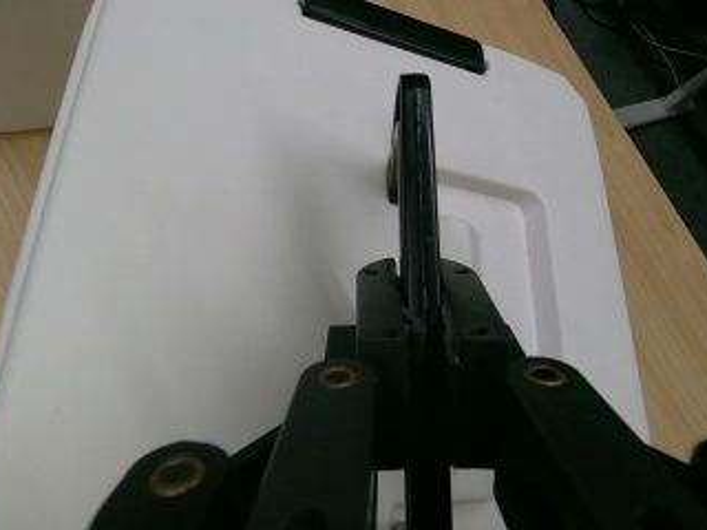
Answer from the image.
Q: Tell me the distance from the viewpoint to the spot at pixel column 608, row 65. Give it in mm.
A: about 1450 millimeters
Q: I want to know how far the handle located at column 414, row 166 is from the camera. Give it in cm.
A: about 10.4 centimeters
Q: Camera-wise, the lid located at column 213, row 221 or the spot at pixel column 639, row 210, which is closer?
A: the lid located at column 213, row 221
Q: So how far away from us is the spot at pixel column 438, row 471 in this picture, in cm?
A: about 8.1 centimeters
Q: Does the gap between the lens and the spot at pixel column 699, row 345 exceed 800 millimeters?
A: nope
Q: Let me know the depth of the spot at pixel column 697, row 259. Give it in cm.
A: about 36.2 centimeters
